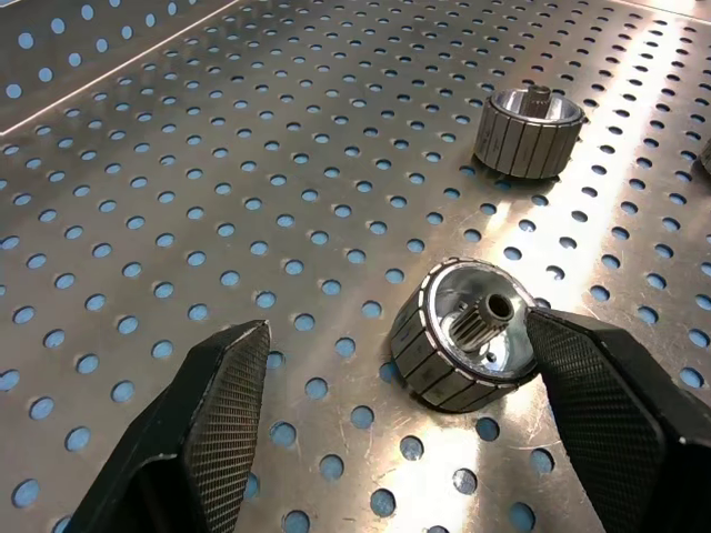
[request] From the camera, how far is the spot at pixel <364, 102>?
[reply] About 7.9 in
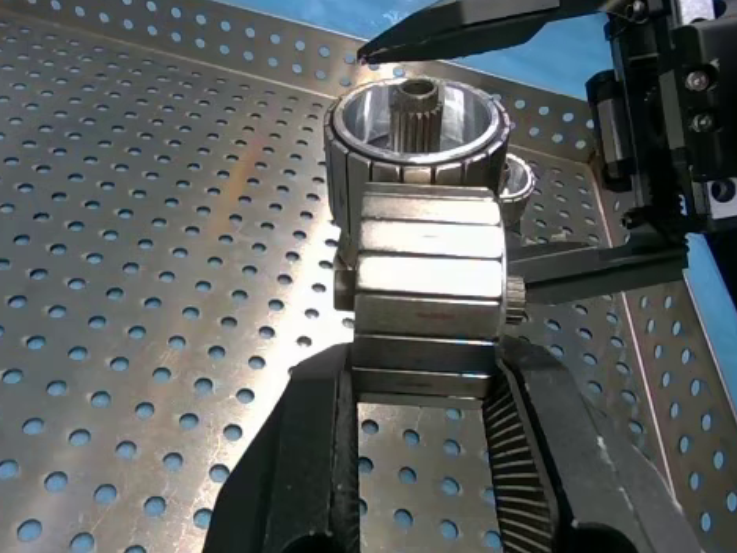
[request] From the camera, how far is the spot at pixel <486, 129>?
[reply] About 4.6 in
